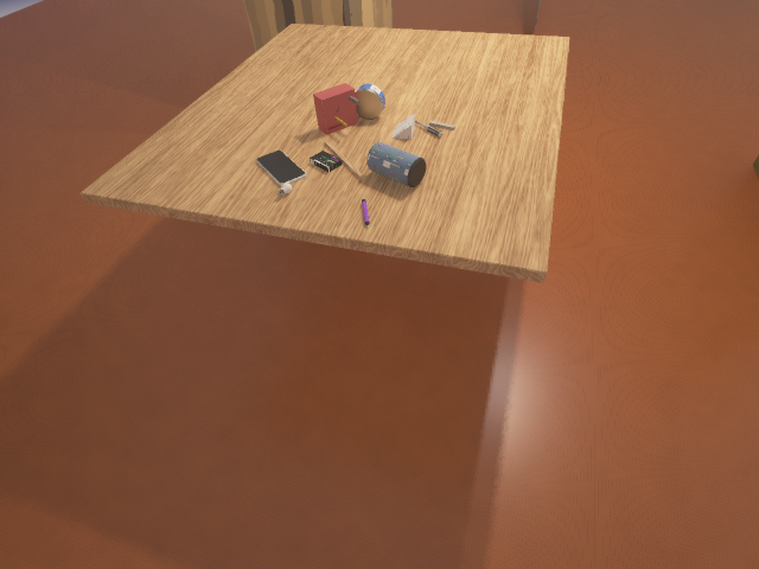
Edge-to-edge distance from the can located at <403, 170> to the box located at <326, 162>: 3 inches
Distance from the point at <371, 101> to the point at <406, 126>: 5 inches
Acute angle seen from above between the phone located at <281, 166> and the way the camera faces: 32 degrees
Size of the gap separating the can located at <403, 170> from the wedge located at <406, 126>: 5 inches
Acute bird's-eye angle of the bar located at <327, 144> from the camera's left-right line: 60 degrees
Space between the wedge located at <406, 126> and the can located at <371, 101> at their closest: 2 inches
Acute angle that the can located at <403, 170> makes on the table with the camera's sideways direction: 40 degrees
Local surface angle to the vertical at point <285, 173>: 90 degrees
